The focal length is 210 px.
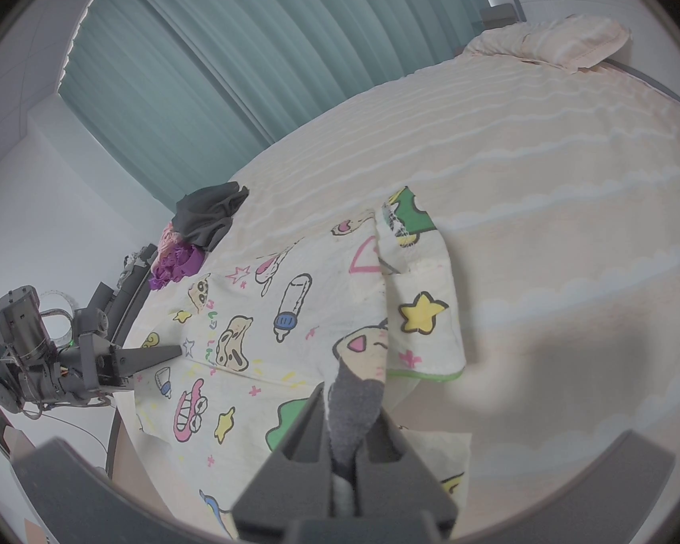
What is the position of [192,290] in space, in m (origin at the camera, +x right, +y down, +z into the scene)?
(-0.161, 0.020, 0.195)

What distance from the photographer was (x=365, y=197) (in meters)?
0.226

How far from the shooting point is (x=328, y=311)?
100mm

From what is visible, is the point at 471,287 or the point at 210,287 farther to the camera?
the point at 210,287

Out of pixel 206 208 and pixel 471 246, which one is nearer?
pixel 471 246

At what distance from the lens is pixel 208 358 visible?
14.9cm

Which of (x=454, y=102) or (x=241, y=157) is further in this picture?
(x=241, y=157)

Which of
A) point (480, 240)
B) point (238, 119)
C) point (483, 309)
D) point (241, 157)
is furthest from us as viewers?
point (241, 157)

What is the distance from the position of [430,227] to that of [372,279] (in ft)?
0.123

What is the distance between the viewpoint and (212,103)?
108.7cm

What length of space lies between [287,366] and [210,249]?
0.449 m

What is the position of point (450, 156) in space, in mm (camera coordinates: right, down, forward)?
(122, -128, 195)

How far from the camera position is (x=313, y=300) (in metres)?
0.112

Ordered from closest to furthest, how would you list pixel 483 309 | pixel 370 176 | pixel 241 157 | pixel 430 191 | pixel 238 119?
pixel 483 309 < pixel 430 191 < pixel 370 176 < pixel 238 119 < pixel 241 157

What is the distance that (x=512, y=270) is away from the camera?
10.0 centimetres

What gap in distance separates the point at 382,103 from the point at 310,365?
2.292 feet

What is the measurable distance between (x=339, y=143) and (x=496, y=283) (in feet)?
1.424

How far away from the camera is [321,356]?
90mm

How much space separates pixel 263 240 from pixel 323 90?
134.4 cm

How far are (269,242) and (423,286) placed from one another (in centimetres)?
24.5

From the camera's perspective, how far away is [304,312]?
113 mm

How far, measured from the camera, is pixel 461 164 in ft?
0.588

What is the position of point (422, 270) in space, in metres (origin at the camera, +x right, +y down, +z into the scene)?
(0.037, -0.001, 0.088)
